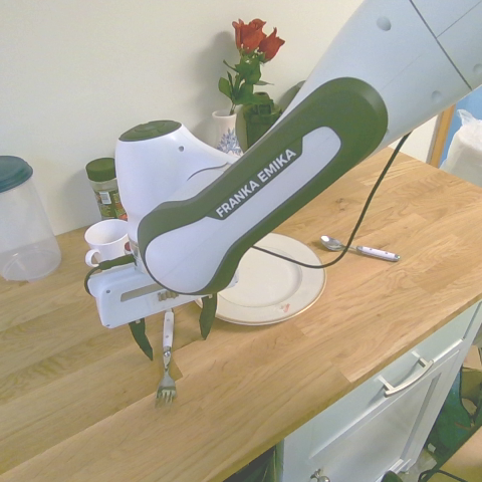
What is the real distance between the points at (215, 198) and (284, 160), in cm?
6.5
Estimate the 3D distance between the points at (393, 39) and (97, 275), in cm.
40.6
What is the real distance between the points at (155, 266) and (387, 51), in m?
0.252
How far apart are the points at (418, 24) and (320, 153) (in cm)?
10.4
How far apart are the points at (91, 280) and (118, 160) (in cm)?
16.0
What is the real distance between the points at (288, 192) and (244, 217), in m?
0.042
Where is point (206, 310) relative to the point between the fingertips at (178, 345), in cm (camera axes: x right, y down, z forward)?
4.8, -6.0, -2.5
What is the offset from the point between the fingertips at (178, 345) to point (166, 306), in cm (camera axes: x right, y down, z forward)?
0.0, -7.5, -7.7
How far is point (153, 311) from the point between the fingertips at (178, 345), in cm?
10.9
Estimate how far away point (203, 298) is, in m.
0.584
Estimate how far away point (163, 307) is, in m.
0.546
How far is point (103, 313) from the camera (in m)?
0.503
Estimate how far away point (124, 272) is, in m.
0.500
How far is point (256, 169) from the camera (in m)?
0.301
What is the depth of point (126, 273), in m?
0.499
